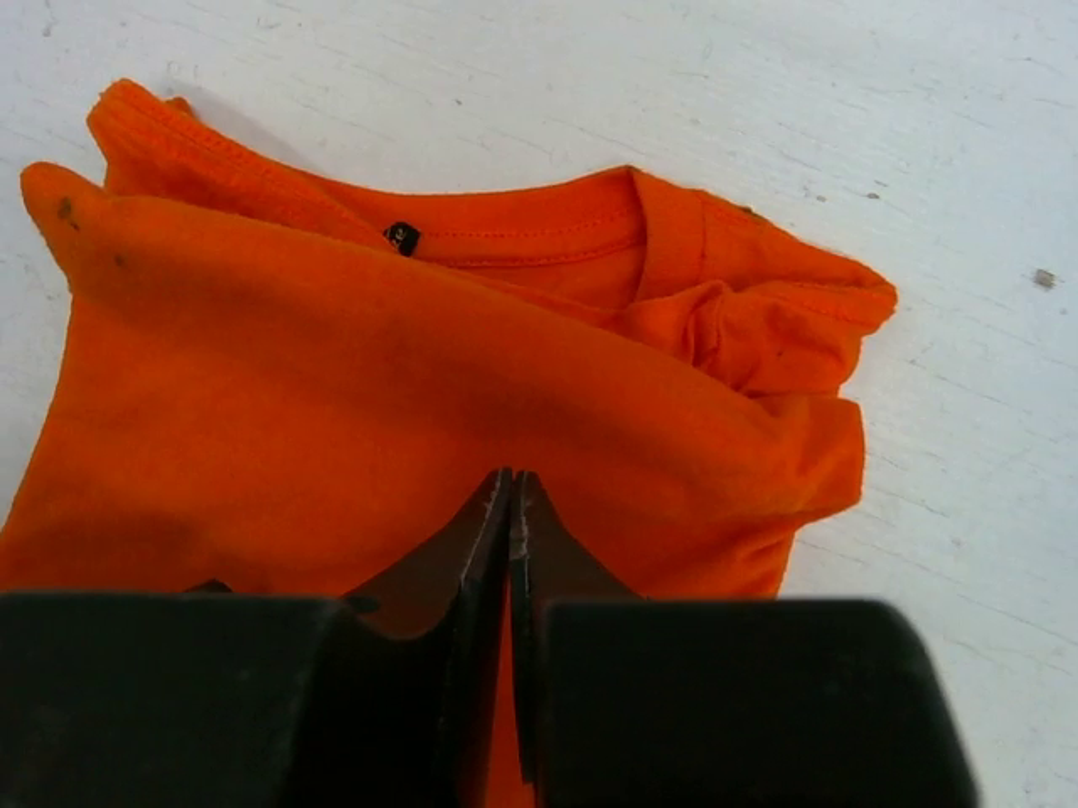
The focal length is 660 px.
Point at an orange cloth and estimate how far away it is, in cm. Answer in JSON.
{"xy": [287, 394], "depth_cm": 17.3}
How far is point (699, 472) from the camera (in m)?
0.149
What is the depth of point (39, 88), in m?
0.204
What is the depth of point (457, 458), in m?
0.171
